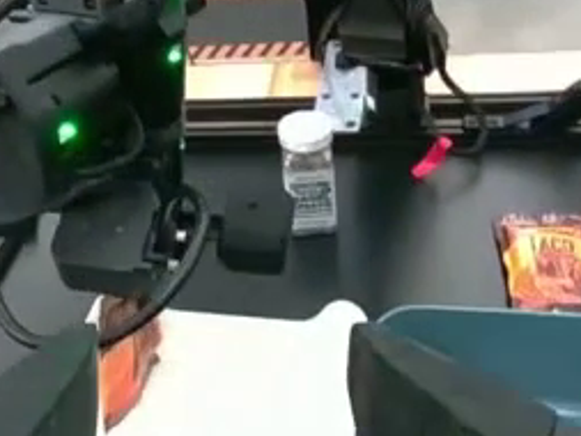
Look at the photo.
### Is the point at 430,223 at less than 36 centimeters from the camera? Format: JSON
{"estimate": false}

### Along the viewing direction, how far away is the point at 219,111, in cm? Format: JSON
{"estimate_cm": 84.5}

### From this vantage point, how far off is the point at 398,196, in cm? Format: JSON
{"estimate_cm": 72.4}

### Say the depth of the point at 173,193. Give it in cm. Format: JSON
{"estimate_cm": 41.1}

### Which is nearer in depth, the point at 90,120 or the point at 331,329? Format: JSON
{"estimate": "point at 90,120"}

### How far away does the point at 437,187 sit from the point where this was shot, in cm? Format: JSON
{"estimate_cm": 73.1}

### How far from the point at 219,111 is the point at 398,196, in cm? Format: JSON
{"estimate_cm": 23.9}

